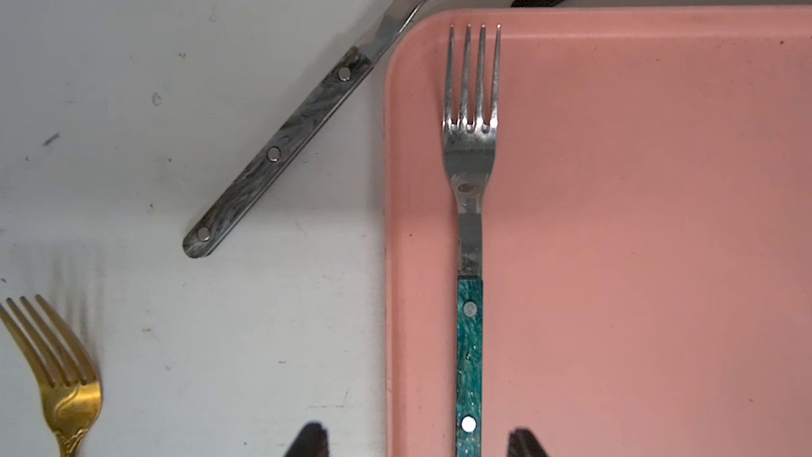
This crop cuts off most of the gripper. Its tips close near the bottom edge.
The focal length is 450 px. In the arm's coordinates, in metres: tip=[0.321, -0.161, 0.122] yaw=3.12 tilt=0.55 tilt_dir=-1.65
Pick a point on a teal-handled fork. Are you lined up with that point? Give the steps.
Teal-handled fork: pixel (470, 354)
Spot straight below the gripper: (412, 328)
Error right in the picture ≈ 0.025 m
Error up in the picture ≈ -0.008 m
Picture right, in the arm's axes = (cos(yaw), sin(yaw)) = (cos(3.12), sin(3.12)) = (-1.000, 0.022)
Picture up, in the arm's axes = (-sin(yaw), cos(yaw)) = (-0.022, -1.000)
Move = error right * picture right + error up * picture up = 0.025 * (-1.000, 0.022) + (-0.008) * (-0.022, -1.000) = (-0.025, 0.009) m
Target = tip + move = (0.321, -0.161) + (-0.025, 0.009) = (0.296, -0.152) m
Length of the move = sqrt((-0.025)^2 + 0.009^2) = 0.027 m
Lined up (within 0.02 m)? 0.027 >= 0.02, so no
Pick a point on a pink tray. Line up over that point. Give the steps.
Pink tray: pixel (760, 284)
Spot straight below the gripper: (412, 328)
Error right in the picture ≈ 0.161 m
Error up in the picture ≈ 0.017 m
Picture right, in the arm's axes = (cos(yaw), sin(yaw)) = (cos(3.12), sin(3.12)) = (-1.000, 0.022)
Picture up, in the arm's axes = (-sin(yaw), cos(yaw)) = (-0.022, -1.000)
Move = error right * picture right + error up * picture up = 0.161 * (-1.000, 0.022) + 0.017 * (-0.022, -1.000) = (-0.161, -0.013) m
Target = tip + move = (0.321, -0.161) + (-0.161, -0.013) = (0.160, -0.174) m
Length of the move = sqrt((-0.161)^2 + (-0.013)^2) = 0.162 m
Lined up to begin with (within 0.02 m)? 0.162 >= 0.02, so no
